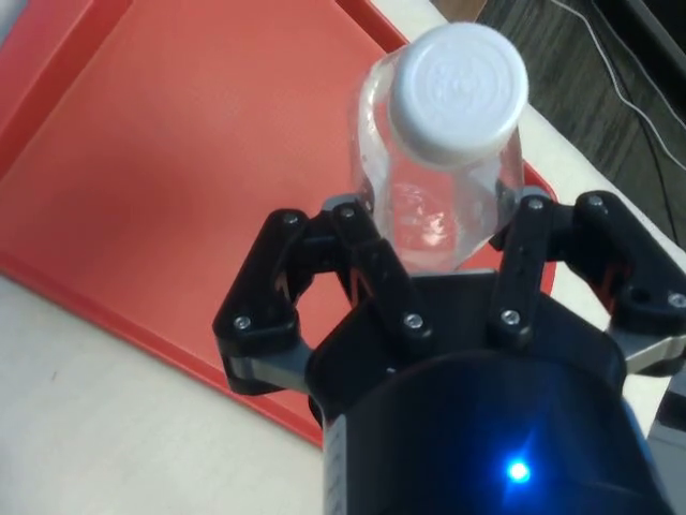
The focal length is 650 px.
> What's nearer the camera in this picture, the surface at <254, 403> or the surface at <21, 327>?
the surface at <21, 327>
> How far away does the surface at <98, 470> sit from the point where this was shot? Don't use digits.
fifteen inches
> Give the depth of the surface at <237, 497> relative to the camera. Don't use digits.
sixteen inches
> How far is the surface at <263, 483> to the surface at <319, 41>? Don't use digits.
eleven inches
> How far is the surface at <236, 148> from the surface at <254, 403>? Don't use digits.
six inches
> Does the gap between the lens and the surface at <263, 483> exceed 8 inches? Reply YES or NO.
YES
> What distance separates the surface at <236, 148> from the camera? Don't use digits.
sixteen inches
> Has the surface at <319, 41> got more than 23 inches of space between it and the camera? Reply YES or NO.
NO
